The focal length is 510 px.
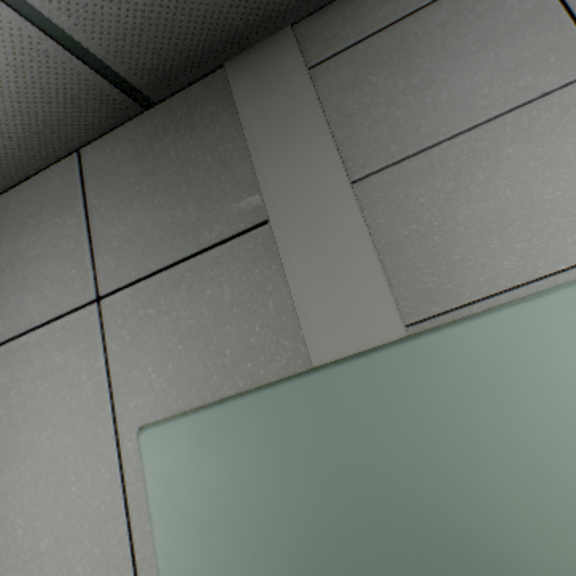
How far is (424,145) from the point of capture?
60.8 inches

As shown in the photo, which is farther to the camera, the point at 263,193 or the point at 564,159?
the point at 263,193

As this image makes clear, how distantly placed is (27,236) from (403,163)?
163 cm

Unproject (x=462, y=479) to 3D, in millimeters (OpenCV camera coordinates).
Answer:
(396, 427, 1210)

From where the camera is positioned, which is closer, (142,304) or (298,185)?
(298,185)

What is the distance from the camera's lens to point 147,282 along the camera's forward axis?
6.20 ft

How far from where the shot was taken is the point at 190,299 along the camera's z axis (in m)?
1.80

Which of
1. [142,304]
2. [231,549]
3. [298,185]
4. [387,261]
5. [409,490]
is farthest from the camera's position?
[142,304]

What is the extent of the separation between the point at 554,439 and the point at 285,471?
0.63 meters

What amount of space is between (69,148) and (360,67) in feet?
4.18

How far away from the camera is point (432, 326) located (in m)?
1.45

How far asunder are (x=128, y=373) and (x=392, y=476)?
3.34ft

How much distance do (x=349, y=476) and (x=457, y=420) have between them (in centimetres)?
29

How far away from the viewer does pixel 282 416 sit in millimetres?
1371

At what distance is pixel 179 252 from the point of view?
1856 mm

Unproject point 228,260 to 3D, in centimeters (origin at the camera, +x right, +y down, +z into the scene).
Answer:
(-21, -11, 176)

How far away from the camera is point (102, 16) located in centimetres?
156

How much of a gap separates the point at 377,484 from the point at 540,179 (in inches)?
36.2

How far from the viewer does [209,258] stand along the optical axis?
1797 mm

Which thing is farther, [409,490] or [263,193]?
[263,193]

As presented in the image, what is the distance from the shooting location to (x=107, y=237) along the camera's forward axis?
6.59 ft

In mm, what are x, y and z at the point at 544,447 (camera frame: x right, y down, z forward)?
(567, 345, 1170)

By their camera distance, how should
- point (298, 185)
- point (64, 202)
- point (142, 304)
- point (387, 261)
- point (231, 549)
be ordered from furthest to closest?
point (64, 202)
point (142, 304)
point (298, 185)
point (387, 261)
point (231, 549)
